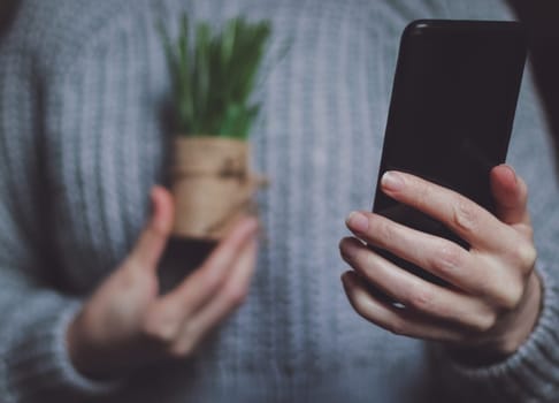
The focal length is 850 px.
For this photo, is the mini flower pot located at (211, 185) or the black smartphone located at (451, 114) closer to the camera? The black smartphone.
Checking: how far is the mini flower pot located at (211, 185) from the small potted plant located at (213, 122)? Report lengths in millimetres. 56 mm.
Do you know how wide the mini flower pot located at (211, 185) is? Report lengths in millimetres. 65 mm.
